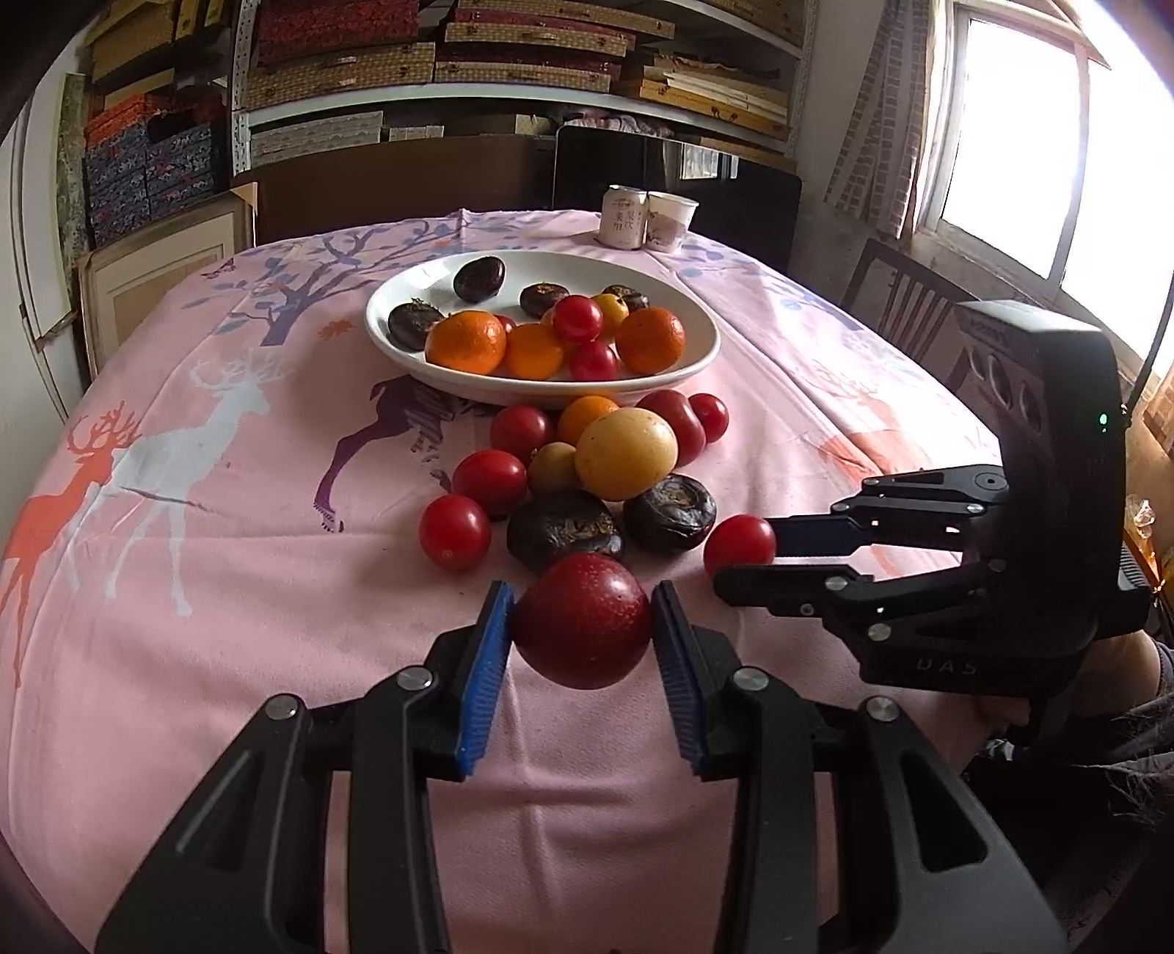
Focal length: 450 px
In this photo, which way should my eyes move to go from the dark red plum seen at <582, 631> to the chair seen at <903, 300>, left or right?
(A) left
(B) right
B
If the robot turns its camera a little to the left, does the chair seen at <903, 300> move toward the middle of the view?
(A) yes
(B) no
B
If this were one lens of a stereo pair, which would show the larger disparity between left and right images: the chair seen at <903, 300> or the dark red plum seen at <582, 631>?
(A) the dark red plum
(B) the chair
A
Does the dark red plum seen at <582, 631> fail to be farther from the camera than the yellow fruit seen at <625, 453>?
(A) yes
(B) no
A
